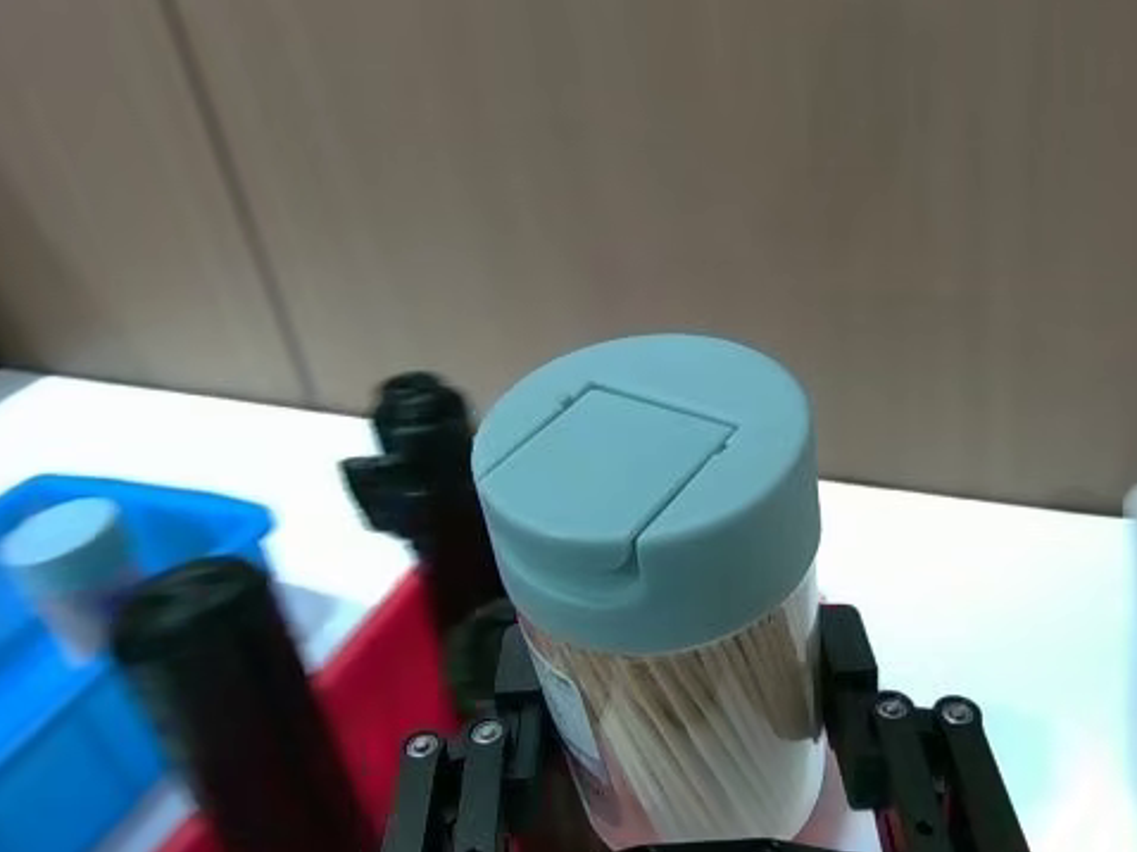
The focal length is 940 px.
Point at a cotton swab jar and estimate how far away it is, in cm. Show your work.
Pixel: (648, 481)
Opposite edges: (512, 598), (814, 581)
Apparent size = sqrt((814 - 512)^2 + (598 - 581)^2) = 302 px
Physical size ≈ 4.0 cm
Depth = focal length * physical size / apparent size = 940 * 4.0 / 302 = 12.5 cm
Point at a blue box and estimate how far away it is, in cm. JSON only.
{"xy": [29, 743], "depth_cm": 34.6}
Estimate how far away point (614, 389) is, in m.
0.134
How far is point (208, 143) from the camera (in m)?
0.603
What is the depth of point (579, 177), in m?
0.503
